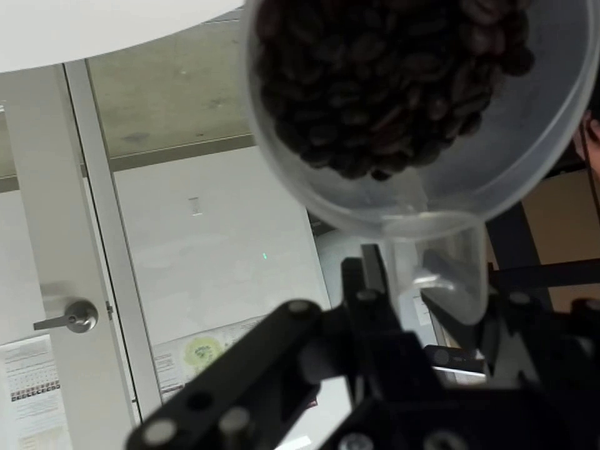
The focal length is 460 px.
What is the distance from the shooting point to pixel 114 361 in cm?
110.4

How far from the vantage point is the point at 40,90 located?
113.7 cm

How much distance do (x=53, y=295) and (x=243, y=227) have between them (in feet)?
4.21

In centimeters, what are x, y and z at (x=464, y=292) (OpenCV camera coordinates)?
(5.2, 2.1, 14.2)

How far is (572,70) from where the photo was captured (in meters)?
0.12

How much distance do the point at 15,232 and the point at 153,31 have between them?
6.311ft

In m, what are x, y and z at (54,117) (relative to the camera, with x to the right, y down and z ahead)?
(-0.588, -0.257, 1.127)

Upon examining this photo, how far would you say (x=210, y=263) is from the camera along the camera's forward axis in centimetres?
227.8

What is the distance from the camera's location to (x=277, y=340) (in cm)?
10.8

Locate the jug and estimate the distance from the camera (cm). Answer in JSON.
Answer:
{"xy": [524, 141], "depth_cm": 13.3}

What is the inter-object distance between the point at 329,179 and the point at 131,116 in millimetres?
1982

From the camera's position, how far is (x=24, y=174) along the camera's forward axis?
110.7 centimetres

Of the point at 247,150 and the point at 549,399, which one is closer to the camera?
the point at 549,399

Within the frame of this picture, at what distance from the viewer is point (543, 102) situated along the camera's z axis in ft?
0.42

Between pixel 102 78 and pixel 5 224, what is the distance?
845 mm

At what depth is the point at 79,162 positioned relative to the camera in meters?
1.15

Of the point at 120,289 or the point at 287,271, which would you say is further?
the point at 287,271

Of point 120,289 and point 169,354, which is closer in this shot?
point 120,289
